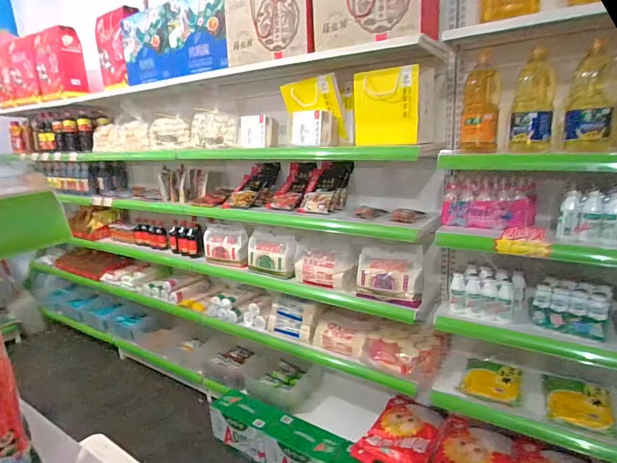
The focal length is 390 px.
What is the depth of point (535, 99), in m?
1.06
